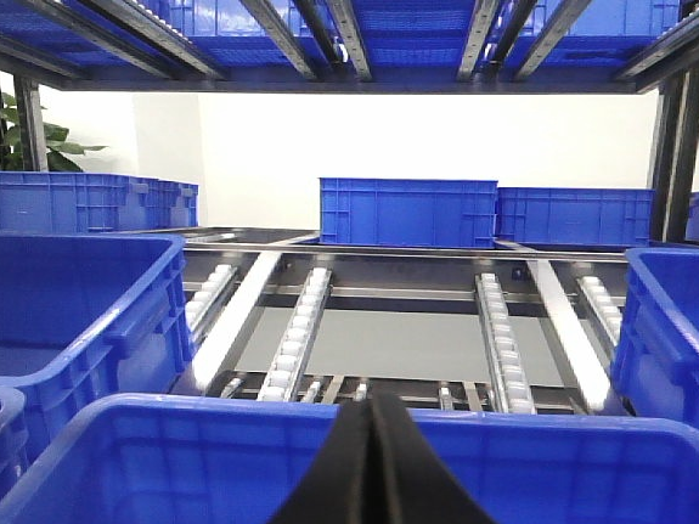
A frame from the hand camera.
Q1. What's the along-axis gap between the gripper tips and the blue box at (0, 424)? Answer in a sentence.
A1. Along the tool axis, the blue box at (0, 424) sits beyond the tool tip by 10.0 in.

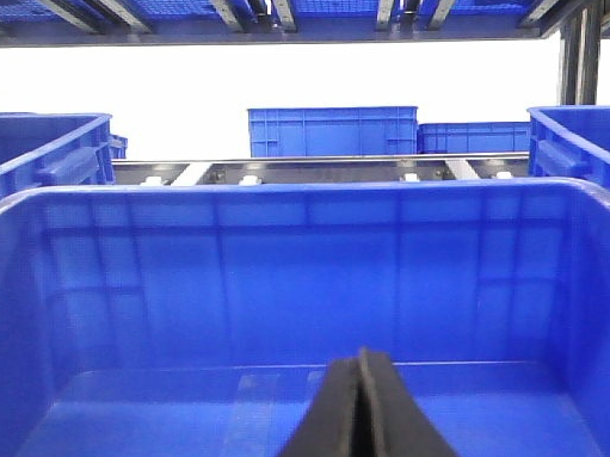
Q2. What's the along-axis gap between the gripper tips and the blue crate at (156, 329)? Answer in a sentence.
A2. Along the tool axis, the blue crate at (156, 329) sits beyond the tool tip by 13.0 in.

